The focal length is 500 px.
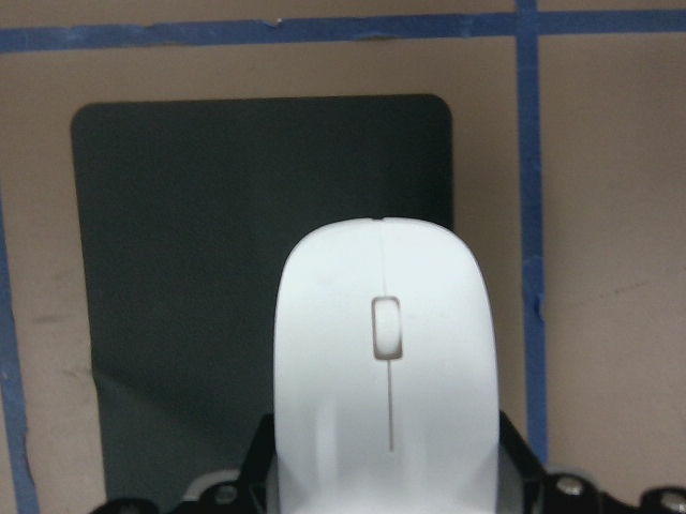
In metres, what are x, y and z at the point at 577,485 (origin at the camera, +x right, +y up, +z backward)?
(0.050, -0.050, -0.107)

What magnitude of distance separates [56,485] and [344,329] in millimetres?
181

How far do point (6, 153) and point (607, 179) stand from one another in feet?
0.867

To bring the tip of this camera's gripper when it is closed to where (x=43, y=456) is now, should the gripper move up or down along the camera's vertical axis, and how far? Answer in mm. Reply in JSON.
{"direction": "down", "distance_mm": 34}

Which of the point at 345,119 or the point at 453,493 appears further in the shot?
the point at 345,119

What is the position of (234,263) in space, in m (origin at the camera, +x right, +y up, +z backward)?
(-0.049, -0.003, -0.220)

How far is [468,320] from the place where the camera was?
0.145 metres

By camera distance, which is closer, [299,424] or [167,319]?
[299,424]

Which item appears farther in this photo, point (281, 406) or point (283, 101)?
point (283, 101)

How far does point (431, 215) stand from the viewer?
0.731ft

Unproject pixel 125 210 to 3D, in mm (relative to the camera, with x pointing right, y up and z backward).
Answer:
(-96, 20, -217)

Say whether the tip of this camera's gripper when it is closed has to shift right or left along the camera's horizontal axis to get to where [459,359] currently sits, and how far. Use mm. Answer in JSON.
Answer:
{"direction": "right", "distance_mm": 21}

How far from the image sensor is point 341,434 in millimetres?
141

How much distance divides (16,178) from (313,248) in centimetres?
15.4

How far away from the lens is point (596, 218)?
226mm

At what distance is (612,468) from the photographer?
0.783 feet

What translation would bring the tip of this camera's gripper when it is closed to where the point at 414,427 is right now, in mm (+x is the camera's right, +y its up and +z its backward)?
(8, 9, 19)

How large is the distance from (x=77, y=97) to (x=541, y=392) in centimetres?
24.6

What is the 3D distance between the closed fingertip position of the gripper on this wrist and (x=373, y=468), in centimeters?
1.9

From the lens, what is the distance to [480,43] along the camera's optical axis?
216 millimetres

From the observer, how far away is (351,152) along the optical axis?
21.8 centimetres

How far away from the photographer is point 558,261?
228mm

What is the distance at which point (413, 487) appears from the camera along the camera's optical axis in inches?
5.59

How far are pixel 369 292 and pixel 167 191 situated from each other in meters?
0.119

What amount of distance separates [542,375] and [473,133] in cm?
11.6
